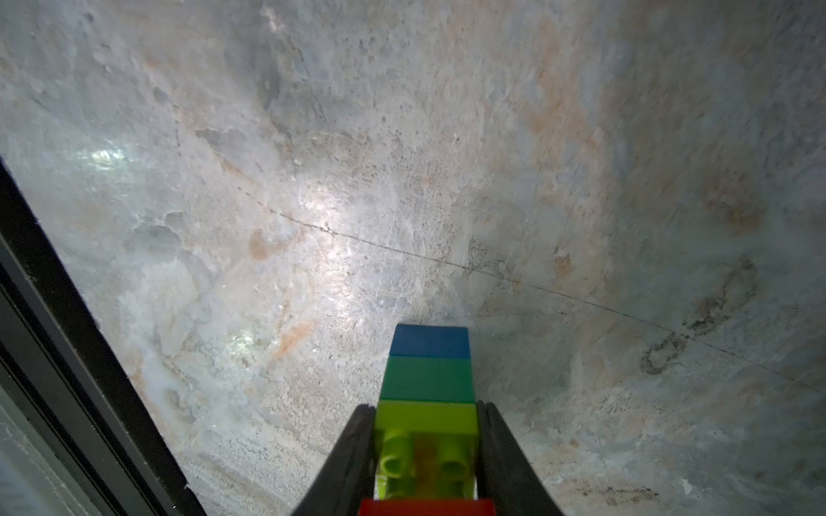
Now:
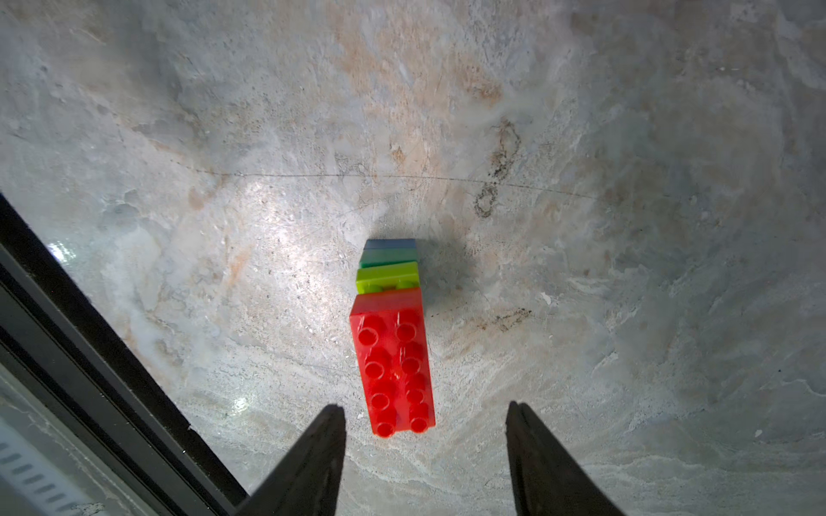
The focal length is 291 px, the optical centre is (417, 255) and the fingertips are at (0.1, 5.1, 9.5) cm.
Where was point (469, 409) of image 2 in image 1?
out of view
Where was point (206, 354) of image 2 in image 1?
[225, 421]
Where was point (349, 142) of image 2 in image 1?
[498, 229]
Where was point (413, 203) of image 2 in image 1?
[556, 330]
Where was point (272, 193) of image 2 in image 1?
[365, 265]
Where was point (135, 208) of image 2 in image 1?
[176, 235]
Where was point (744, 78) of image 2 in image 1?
out of view
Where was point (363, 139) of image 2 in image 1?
[520, 230]
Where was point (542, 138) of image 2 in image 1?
[791, 298]
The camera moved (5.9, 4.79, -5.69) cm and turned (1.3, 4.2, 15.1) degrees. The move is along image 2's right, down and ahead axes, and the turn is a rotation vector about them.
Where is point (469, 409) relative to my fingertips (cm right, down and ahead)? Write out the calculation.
Same point in image 1: out of view, so can't triangulate
Depth by eye ≈ 24.9 cm
Right of the camera ≈ 4.4 cm
Down from the camera ≈ 12.3 cm
Offset = (right, down, depth) - fingertips = (4.4, 12.3, 24.9) - (0.1, 5.1, 9.5) = (4.3, 7.2, 15.4) cm
Between the fingers? no
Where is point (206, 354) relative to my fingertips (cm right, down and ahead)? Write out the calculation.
Same point in image 1: (225, 421)
Lens distortion: small
Corrected for the turn = (225, 421) rotated by (-1.3, -4.2, -15.1) degrees = (245, 488)
Parallax in y = 488 - 354 = 134 px
Pixels from centre = 488 - 255 = 233 px
Depth = (focal length · move down - pixels from centre · move ahead) / parallax = (291 · 4.79 - 233 · (-5.69)) / 134 = (1393.89 - (-1325.77)) / 134 = 2719.66 / 134 = 20.3 cm
Right of the camera ≈ -14.8 cm
Down from the camera ≈ 6.5 cm
Offset = (right, down, depth) - fingertips = (-14.8, 6.5, 20.3) - (0.1, 5.1, 9.5) = (-14.9, 1.4, 10.8) cm
Between the fingers? no
